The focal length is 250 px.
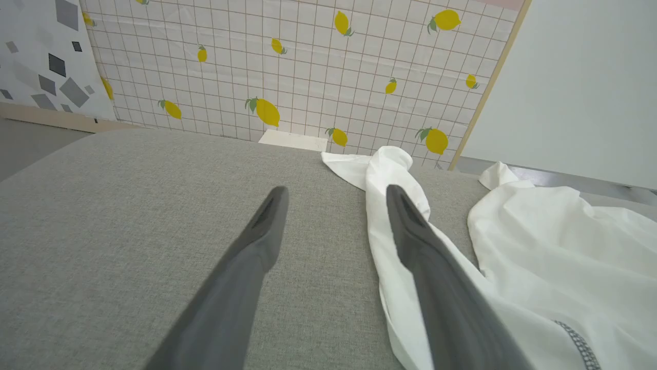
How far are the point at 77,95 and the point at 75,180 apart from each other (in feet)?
3.011

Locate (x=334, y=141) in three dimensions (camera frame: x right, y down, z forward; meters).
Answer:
(0.029, -0.123, 0.905)

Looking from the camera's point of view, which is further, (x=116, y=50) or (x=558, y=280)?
(x=116, y=50)

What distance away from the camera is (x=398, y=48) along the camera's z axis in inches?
28.53

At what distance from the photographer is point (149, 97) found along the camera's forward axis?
0.865m

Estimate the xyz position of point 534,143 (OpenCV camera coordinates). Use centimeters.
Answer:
(88.6, -13.6, 105.0)

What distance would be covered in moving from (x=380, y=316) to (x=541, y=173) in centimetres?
134.7

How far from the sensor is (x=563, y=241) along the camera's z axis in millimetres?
239

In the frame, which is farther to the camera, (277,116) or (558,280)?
(277,116)

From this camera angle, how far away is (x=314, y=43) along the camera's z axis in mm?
737

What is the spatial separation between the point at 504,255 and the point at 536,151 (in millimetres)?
1135

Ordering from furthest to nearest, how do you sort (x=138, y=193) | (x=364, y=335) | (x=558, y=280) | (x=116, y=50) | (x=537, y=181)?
1. (x=537, y=181)
2. (x=116, y=50)
3. (x=138, y=193)
4. (x=558, y=280)
5. (x=364, y=335)

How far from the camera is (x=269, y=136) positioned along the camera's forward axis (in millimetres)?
868

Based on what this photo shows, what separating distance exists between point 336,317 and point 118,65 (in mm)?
1045

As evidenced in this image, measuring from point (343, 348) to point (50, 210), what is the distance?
0.942 feet

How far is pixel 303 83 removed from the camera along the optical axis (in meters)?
0.801

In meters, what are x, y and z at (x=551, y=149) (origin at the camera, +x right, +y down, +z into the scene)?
(0.971, -0.109, 1.059)

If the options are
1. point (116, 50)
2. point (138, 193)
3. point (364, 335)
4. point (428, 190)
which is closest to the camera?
point (364, 335)

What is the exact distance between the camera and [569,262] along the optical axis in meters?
0.213

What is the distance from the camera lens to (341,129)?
34.57 inches

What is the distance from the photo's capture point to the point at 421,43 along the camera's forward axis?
2.342 ft

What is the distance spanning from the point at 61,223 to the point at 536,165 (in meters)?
1.482

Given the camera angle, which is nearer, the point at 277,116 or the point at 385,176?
the point at 385,176
